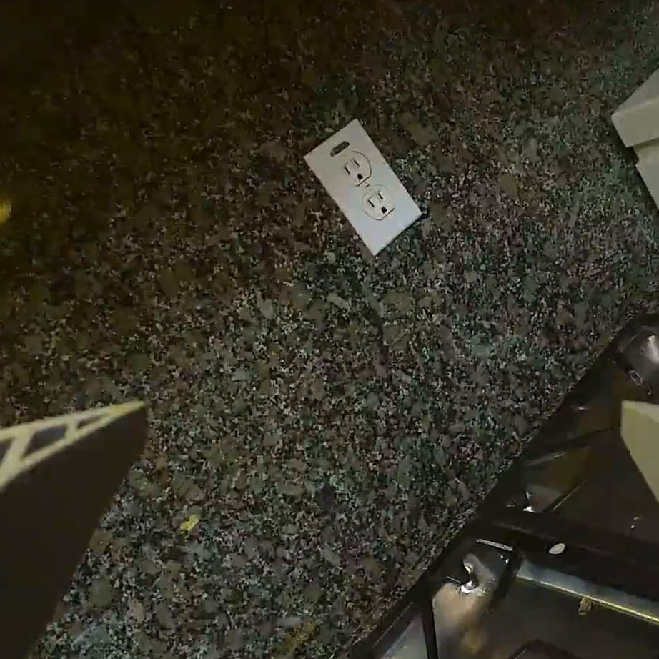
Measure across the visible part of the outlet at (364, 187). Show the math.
True span ≈ 11.1 cm
Edges: (329, 138), (397, 234)
Span in pixels = √((397 − 329)² + (234 − 138)²) = 118 px
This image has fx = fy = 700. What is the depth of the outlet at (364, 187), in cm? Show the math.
Distance from the camera = focal length × true span / span in pixels = 700 × 11.1 / 118 = 65.8 cm
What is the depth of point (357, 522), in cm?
60.1
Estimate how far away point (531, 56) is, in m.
0.775
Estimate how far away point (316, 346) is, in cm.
60.8
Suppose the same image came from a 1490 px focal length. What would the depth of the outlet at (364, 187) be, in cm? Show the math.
Distance from the camera = focal length × true span / span in pixels = 1490 × 11.1 / 118 = 140.2 cm
